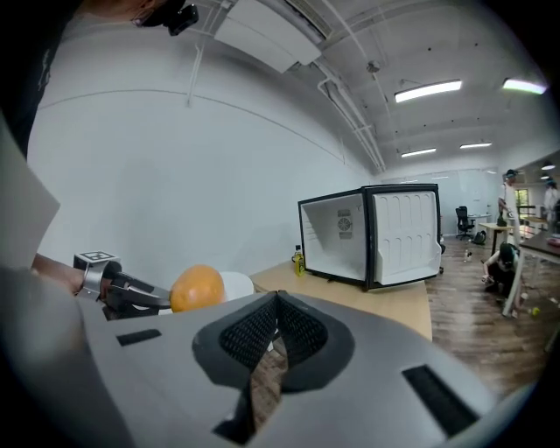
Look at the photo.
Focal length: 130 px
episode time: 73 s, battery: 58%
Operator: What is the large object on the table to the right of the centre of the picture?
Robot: It is a small fridge with a black exterior and a white interior, with its door open.
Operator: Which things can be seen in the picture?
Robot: Mini fridge, orange round object, table, gripper, yellow bottle, office chair, people
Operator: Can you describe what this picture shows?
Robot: A wide-angle view from a gripper shows an open mini fridge on a wooden table and an orange round object, in a white-walled room with people in the background.
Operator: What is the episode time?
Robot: 73 s
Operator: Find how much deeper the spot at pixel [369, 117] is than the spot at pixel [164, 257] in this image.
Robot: The spot at pixel [369, 117] is 180.8 centimetres farther back.
